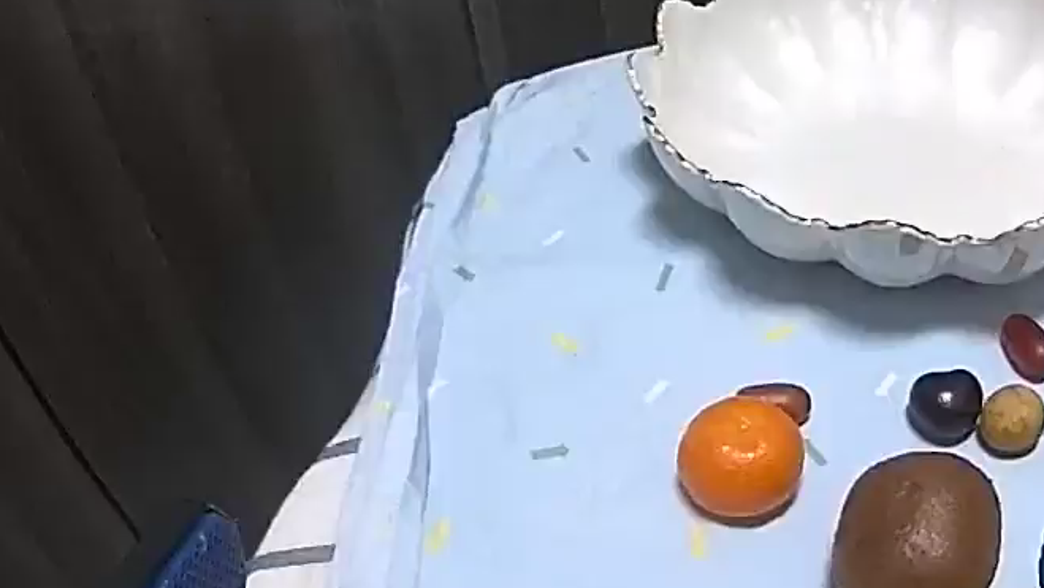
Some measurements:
Is the orange @ 745,444 more than 2.1 centimeters wide, edge to edge? Write 1 for yes and 0 for no.
1
Find the depth of the white bowl @ 911,116. Report lengths in centimeters.
About 54.3 centimeters.
When you look at this picture and think about how far things are from the camera, which would you say is nearer, the orange @ 745,444 or the kiwi @ 921,523?
The kiwi.
Using depth, how far is the white bowl @ 911,116 from the kiwi @ 921,523 in centimeters?
About 31.0 centimeters.
